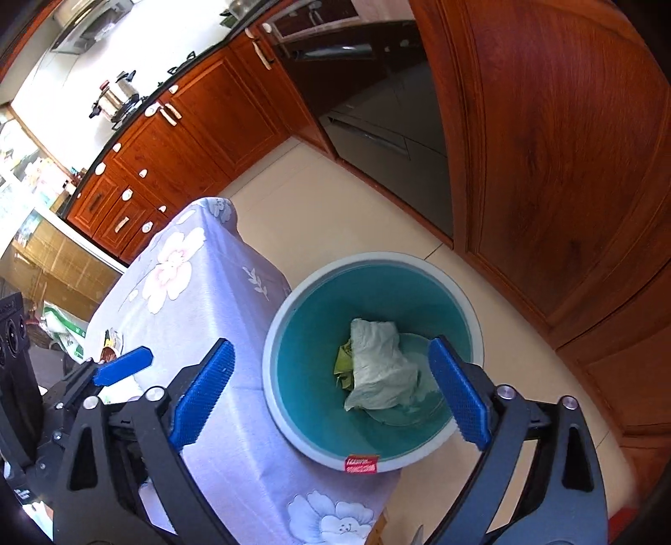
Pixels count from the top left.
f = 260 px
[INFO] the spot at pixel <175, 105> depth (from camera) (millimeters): 849
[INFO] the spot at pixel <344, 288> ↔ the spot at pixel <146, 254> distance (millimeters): 441
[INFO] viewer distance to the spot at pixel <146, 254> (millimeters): 451
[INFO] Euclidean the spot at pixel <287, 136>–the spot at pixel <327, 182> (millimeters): 474
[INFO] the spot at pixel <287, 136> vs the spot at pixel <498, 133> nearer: spot at pixel <498, 133>
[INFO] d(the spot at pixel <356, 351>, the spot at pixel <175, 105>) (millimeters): 1266
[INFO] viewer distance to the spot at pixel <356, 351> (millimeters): 357
